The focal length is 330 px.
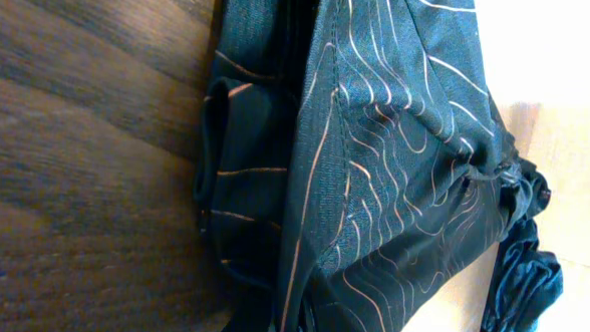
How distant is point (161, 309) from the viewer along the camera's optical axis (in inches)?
2.92

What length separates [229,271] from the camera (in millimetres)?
81

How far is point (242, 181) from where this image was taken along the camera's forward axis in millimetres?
81

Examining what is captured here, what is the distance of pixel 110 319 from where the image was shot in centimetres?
6.5

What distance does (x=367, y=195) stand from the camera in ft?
0.412

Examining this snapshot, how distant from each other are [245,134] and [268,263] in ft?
0.112

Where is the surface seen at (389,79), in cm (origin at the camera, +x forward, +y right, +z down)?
(12.6, 3.7, -3.4)

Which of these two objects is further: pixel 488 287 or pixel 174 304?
pixel 488 287

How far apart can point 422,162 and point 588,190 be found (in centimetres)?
94.0

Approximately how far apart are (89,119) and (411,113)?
128 millimetres

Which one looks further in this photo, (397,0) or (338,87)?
(397,0)

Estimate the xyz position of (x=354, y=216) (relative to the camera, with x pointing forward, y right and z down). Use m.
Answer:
(0.119, 0.022, 0.018)

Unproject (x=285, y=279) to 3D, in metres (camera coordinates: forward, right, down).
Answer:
(0.081, -0.002, 0.028)

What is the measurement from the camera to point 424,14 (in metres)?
0.142

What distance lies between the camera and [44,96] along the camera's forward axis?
0.050m

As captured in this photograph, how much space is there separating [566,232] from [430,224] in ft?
2.914

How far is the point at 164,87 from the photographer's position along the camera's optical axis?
65mm

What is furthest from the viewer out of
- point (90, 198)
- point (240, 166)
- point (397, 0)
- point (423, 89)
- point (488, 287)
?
point (488, 287)

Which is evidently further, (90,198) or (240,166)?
(240,166)

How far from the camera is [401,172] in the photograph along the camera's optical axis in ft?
0.488

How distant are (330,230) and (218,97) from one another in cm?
5.4

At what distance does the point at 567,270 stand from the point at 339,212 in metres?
1.003

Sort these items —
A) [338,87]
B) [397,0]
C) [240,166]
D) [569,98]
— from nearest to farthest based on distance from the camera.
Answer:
[240,166] < [338,87] < [397,0] < [569,98]
